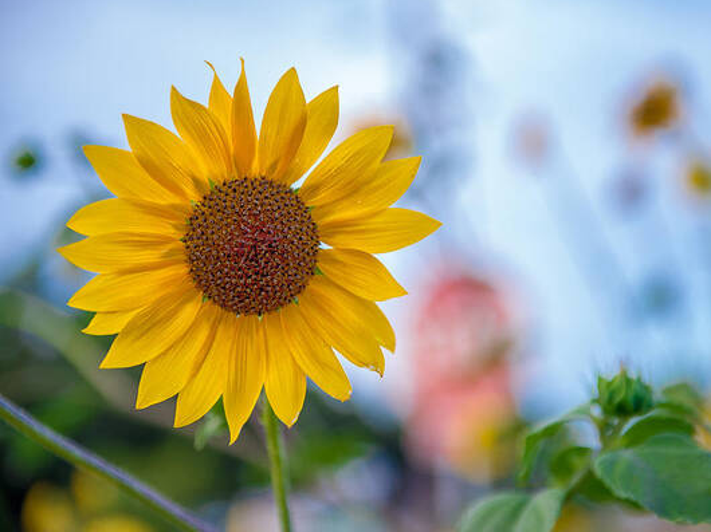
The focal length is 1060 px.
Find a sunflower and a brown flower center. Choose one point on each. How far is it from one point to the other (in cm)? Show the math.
Sunflower: pixel (244, 252), depth ≈ 42.7 cm
Brown flower center: pixel (251, 245), depth ≈ 43.0 cm
Offset across the image ≈ 0.4 cm
Depth offset = 43.0 - 42.7 = 0.3 cm
Straight-line distance = sqrt(offset across the image^2 + depth offset^2) = sqrt(0.4^2 + 0.3^2) = 0.5 cm
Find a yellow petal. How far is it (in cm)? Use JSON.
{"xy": [124, 252], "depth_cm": 39.9}
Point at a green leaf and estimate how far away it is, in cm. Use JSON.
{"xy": [546, 438], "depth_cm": 43.4}
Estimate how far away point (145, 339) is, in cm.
40.4
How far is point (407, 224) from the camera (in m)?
0.396
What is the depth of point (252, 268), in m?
0.421
